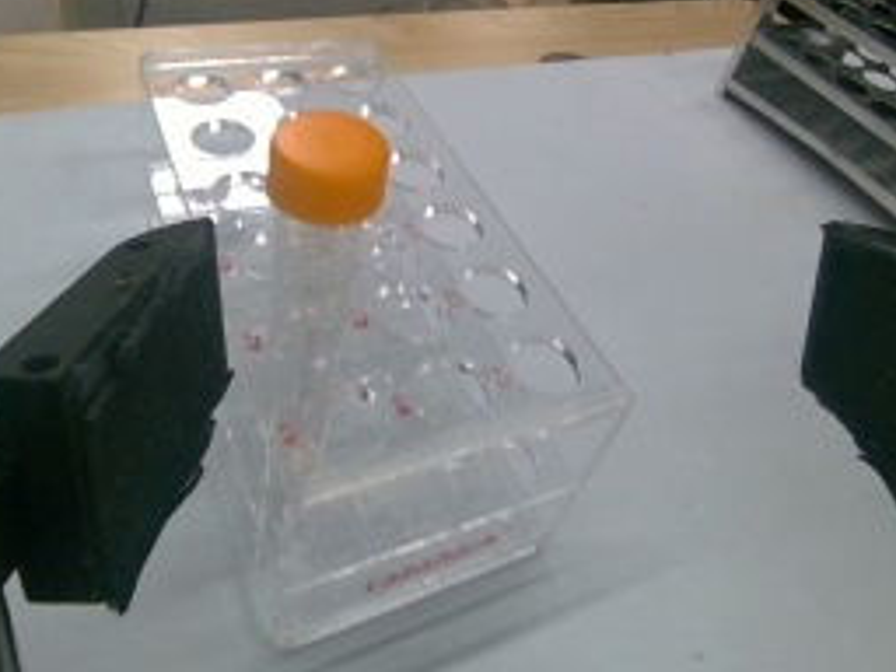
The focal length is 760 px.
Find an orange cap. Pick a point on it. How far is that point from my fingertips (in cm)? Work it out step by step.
Where the fingertips would meet: pixel (505, 295), depth: about 11.2 cm
Orange cap: pixel (330, 155), depth: about 12.9 cm
Ahead = object depth - fingertip depth = 12.9 - 11.2 = 1.7 cm
Right of the fingertips: about -2.8 cm
Down from the fingertips: about -2.3 cm
Straight-line distance = sqrt(ahead^2 + right^2 + down^2) = sqrt(1.7^2 + (-2.8)^2 + (-2.3)^2) = 4.0 cm
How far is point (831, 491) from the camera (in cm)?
24.8
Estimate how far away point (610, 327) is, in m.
0.285
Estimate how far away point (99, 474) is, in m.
0.066
